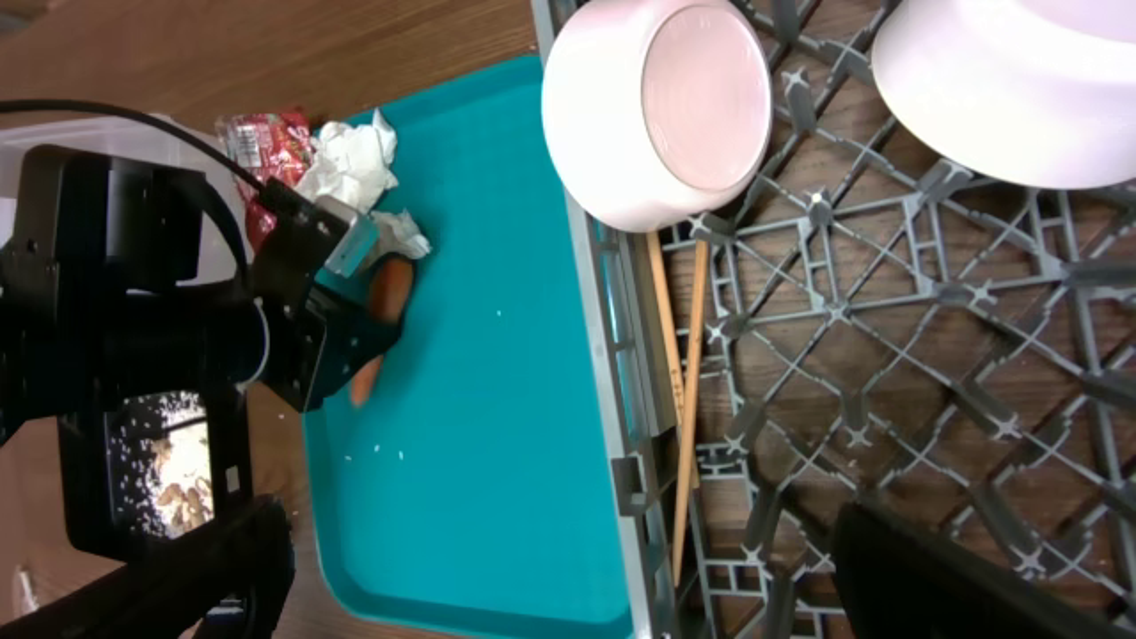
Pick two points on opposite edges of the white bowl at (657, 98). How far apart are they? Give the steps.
Physical size ≈ 10.8 cm
Edge pixels: (544, 115), (771, 115)
Apparent size = 771 − 544 = 227 px
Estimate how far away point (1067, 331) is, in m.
0.278
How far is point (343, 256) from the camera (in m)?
0.359
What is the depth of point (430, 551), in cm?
46.3
